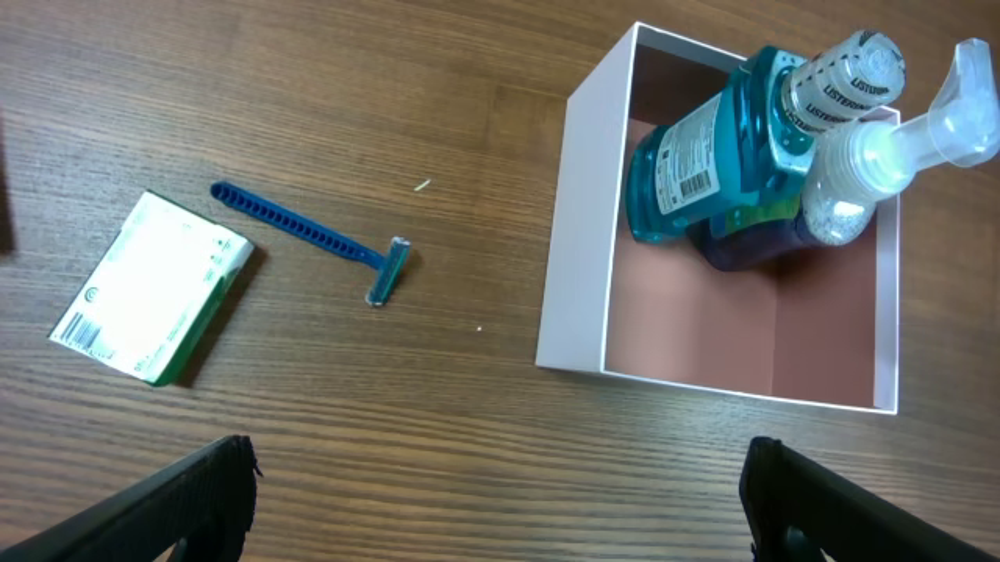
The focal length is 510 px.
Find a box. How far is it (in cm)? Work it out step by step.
Position in the image: (133, 322)
Endpoints: (108, 364), (196, 216)
Apparent size = √((196 − 108)² + (364 − 216)²) = 172 px
Physical size ≈ 8.4 cm
Depth = focal length × physical size / apparent size = 510 × 8.4 / 172 = 24.9 cm
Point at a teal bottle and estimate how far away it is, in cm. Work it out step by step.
Position in the image: (724, 161)
Endpoints: (632, 232), (888, 40)
Apparent size = √((888 − 632)² + (232 − 40)²) = 320 px
Physical size ≈ 17.4 cm
Depth = focal length × physical size / apparent size = 510 × 17.4 / 320 = 27.7 cm
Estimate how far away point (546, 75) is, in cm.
35.8
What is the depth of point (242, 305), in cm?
28.8
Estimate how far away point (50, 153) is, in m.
0.272
